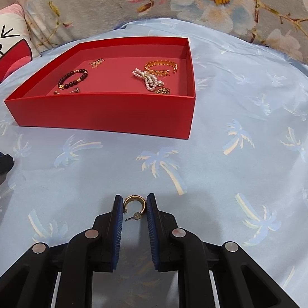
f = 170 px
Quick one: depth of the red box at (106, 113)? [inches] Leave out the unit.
6.3
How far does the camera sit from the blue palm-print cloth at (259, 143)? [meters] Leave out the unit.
0.169
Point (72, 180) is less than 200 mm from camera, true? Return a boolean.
true
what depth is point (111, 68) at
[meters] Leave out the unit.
0.295
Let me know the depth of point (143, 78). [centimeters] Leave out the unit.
24.8
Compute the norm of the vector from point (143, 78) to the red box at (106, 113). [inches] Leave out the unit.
4.7
